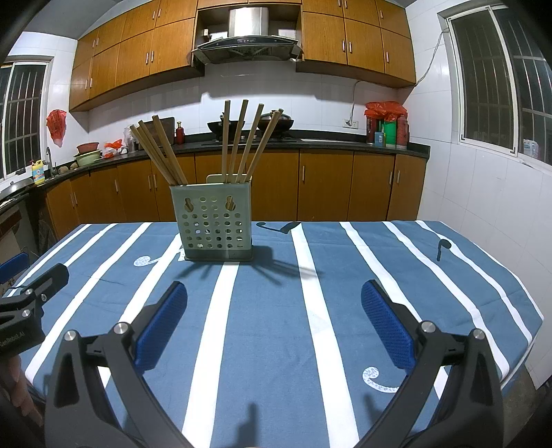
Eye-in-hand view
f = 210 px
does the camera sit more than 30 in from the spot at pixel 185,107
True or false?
true

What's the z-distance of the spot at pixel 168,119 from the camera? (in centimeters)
around 176.2 cm

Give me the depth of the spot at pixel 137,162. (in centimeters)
around 140.9 cm

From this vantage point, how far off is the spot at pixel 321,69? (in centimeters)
around 154.0 cm

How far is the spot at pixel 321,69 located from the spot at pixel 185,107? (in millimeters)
around 1370 mm

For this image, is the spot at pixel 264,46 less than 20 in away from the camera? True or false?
false

